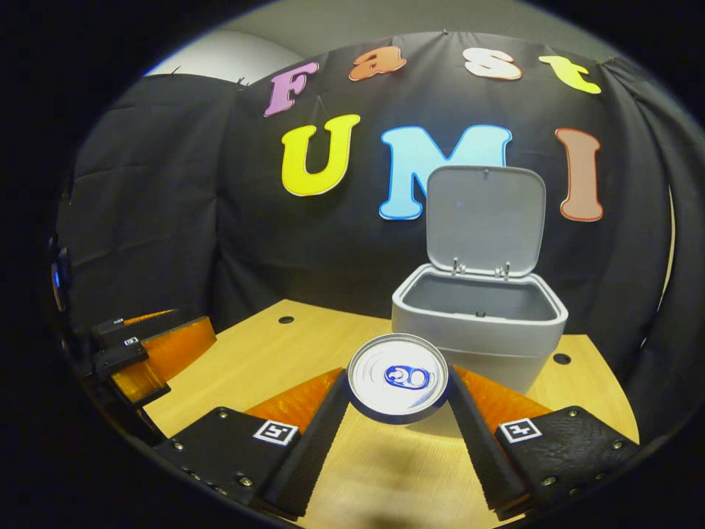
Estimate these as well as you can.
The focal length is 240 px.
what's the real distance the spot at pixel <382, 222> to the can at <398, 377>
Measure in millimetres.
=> Approx. 577 millimetres.
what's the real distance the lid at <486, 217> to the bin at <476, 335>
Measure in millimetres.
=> Approx. 244 millimetres.
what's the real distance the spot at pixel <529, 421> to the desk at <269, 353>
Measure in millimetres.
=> Approx. 603 millimetres.
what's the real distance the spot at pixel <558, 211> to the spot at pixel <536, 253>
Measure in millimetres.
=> Approx. 292 millimetres.
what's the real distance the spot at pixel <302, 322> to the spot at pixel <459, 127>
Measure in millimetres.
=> Approx. 808 millimetres.
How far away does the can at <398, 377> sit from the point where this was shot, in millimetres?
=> Approx. 122 millimetres.
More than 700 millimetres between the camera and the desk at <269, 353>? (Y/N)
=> N.
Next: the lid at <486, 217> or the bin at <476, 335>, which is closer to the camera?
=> The bin.
